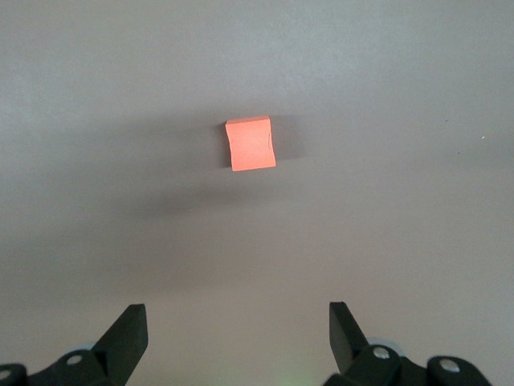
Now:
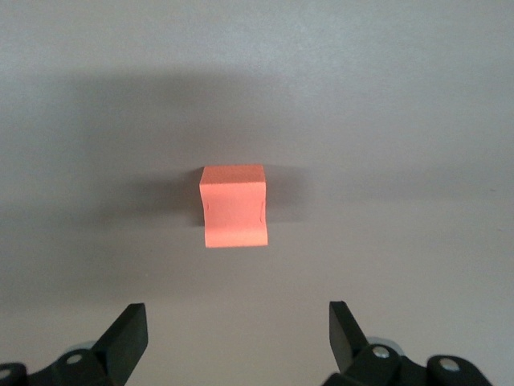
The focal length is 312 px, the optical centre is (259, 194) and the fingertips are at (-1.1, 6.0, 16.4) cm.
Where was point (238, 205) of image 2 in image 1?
[252, 138]
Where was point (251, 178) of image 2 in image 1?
[260, 118]
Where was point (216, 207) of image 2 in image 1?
[237, 139]
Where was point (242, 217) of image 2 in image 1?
[255, 147]
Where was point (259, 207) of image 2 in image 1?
[267, 138]
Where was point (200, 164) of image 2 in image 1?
[224, 119]
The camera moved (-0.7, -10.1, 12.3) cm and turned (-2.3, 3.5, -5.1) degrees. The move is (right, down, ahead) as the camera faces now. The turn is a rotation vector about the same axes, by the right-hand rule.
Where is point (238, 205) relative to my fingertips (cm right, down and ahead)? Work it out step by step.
In image 1: (252, 138)
Lens distortion: small
Without the rotation = (252, 138) rotated by (2.3, -3.5, 5.1) degrees = (238, 124)
Parallax in y = 124 - 205 = -81 px
Pixels from centre = 124 - 194 = -70 px
Depth = (focal length * move down - pixels from centre * move ahead) / parallax = (312 * (-10.1) - (-70) * 12.3) / (-81) = (-3151.2 - (-861)) / (-81) = -2290.2 / (-81) = 28.3 cm
Right of the camera = (x - centre x) * depth / focal length = (238 - 259) * 28.3 / 312 = -1.9 cm
Down from the camera = (y - centre y) * depth / focal length = (205 - 194) * 28.3 / 312 = 1.0 cm
From the fingertips = (right, down, depth) - fingertips = (-1.9, 1.0, 28.3) - (-1.1, 6.0, 16.4) = (-0.8, -5.0, 11.9) cm
Between the fingers? no
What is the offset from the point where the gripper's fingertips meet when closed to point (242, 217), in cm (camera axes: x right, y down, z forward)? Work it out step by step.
In image 1: (255, 147)
Lens distortion: small
Without the rotation = (255, 147) rotated by (2.3, -3.5, 5.1) degrees = (241, 133)
Parallax in y = 133 - 217 = -84 px
Pixels from centre = 133 - 194 = -61 px
Depth = (focal length * move down - pixels from centre * move ahead) / parallax = (312 * (-10.1) - (-61) * 12.3) / (-84) = (-3151.2 - (-750.3)) / (-84) = -2400.9 / (-84) = 28.6 cm
Right of the camera = (x - centre x) * depth / focal length = (242 - 259) * 28.6 / 312 = -1.6 cm
Down from the camera = (y - centre y) * depth / focal length = (217 - 194) * 28.6 / 312 = 2.1 cm
From the fingertips = (right, down, depth) - fingertips = (-1.6, 2.1, 28.6) - (-1.1, 6.0, 16.4) = (-0.5, -3.9, 12.2) cm
Between the fingers? no
